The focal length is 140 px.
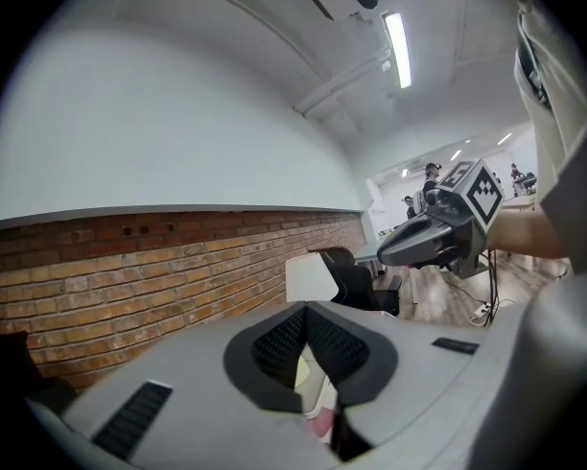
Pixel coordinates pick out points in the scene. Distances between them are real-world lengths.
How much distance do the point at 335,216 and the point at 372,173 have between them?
4.955 ft

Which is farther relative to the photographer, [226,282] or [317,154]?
[317,154]

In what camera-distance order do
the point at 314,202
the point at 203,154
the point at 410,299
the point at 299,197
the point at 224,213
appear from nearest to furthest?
1. the point at 203,154
2. the point at 224,213
3. the point at 299,197
4. the point at 314,202
5. the point at 410,299

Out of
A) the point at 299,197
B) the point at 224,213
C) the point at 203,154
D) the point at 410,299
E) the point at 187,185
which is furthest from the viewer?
the point at 410,299

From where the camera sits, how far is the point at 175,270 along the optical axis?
50.1cm

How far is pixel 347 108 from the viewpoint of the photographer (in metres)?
1.859

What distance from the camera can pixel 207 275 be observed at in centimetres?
60.0

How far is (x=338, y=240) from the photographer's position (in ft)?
5.505

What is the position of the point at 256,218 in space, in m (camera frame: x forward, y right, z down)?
(0.882, -0.230, -0.104)

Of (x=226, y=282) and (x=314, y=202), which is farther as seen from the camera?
(x=314, y=202)

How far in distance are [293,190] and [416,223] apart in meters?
0.921

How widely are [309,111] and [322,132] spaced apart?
524 millimetres

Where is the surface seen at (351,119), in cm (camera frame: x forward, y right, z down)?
(216.1, 108.2, -218.1)

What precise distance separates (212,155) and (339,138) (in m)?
2.967

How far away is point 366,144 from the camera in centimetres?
241.0

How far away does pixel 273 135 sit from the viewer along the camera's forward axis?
996 mm

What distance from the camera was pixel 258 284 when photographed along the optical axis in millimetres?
786

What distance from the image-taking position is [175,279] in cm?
49.2

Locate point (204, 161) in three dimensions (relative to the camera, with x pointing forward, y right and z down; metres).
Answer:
(0.554, -0.402, -0.329)

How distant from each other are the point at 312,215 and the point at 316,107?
1.408 m

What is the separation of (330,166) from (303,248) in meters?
1.251

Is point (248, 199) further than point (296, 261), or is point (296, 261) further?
point (248, 199)

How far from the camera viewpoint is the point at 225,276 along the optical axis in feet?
2.175
